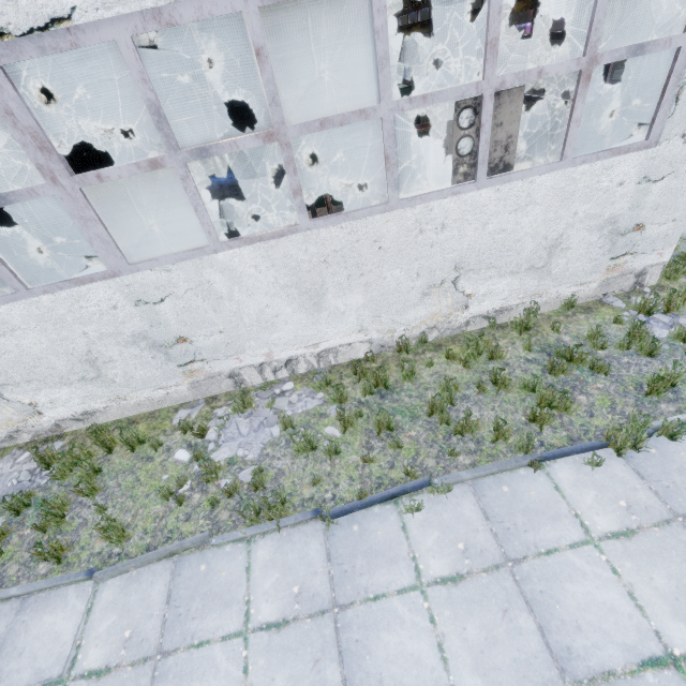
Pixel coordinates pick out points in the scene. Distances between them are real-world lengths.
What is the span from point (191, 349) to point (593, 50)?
697 centimetres

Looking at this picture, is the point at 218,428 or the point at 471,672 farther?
the point at 218,428

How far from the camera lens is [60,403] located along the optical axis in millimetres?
6141

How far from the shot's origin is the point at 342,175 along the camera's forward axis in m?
15.8

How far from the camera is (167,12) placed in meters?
3.37

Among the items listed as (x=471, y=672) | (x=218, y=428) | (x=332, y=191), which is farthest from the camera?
(x=332, y=191)

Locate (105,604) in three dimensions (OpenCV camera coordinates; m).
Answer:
(-2.93, 3.23, 4.24)

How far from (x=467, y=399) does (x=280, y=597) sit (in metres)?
3.78

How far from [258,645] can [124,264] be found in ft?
16.4

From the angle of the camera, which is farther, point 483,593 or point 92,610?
point 92,610

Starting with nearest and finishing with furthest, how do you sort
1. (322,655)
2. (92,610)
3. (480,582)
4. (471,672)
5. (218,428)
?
(471,672), (322,655), (480,582), (92,610), (218,428)

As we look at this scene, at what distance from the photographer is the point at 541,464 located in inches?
175

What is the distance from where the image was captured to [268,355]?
6.27 meters

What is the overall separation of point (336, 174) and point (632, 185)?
42.6 ft

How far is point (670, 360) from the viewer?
5453 mm

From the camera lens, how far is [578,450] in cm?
455

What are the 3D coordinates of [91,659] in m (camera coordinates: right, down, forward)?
(-2.82, 3.55, 3.84)

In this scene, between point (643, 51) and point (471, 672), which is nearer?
point (471, 672)

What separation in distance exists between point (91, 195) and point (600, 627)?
12316 millimetres

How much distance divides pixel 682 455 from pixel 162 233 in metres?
11.5

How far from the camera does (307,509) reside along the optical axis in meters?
4.68

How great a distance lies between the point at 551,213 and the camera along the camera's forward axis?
17.9 ft

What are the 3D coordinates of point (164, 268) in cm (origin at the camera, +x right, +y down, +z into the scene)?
(-256, -107, 493)
